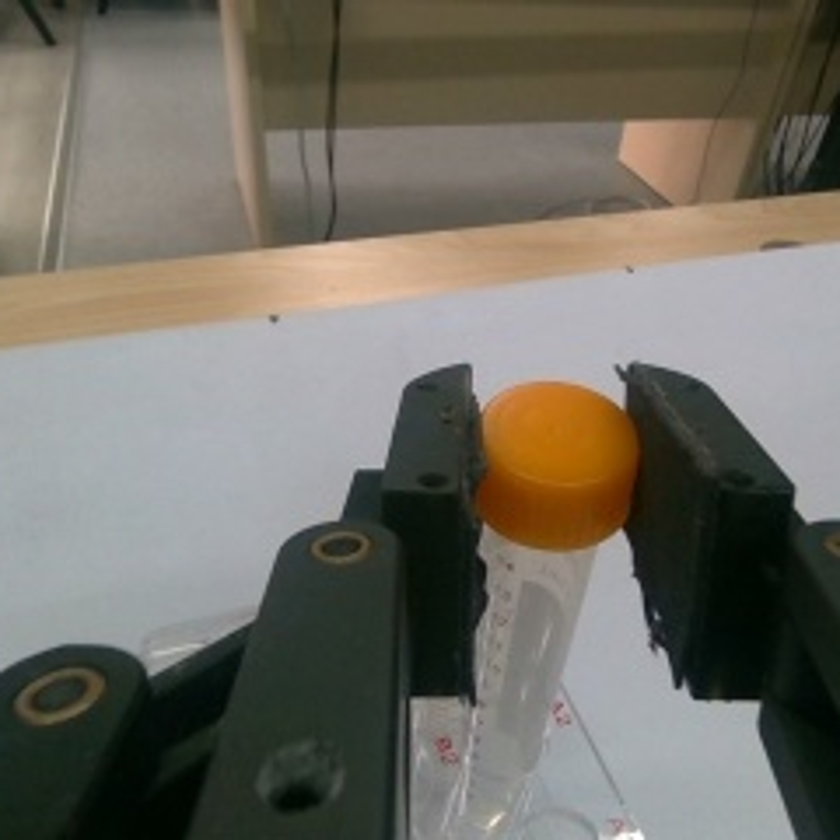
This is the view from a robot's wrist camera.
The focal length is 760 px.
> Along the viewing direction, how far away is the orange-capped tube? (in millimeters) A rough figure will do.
94
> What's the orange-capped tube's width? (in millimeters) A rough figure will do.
19
